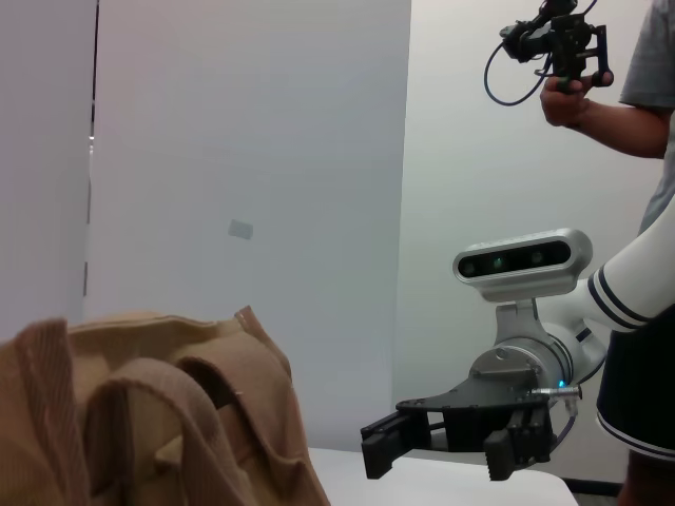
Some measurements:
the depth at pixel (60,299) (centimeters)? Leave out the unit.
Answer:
81.1
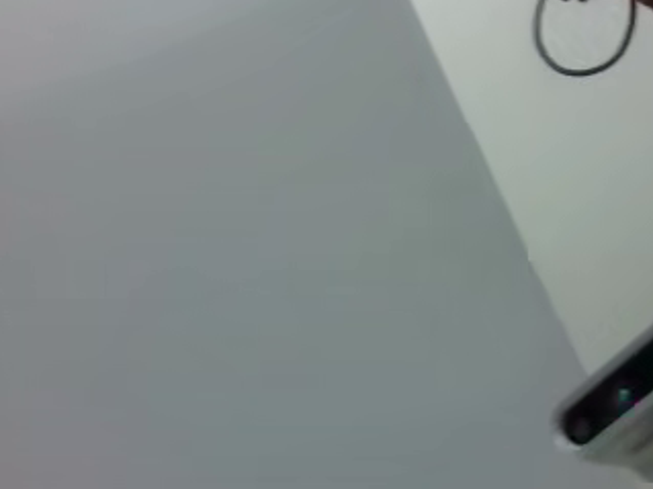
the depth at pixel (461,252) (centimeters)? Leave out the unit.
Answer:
81.7
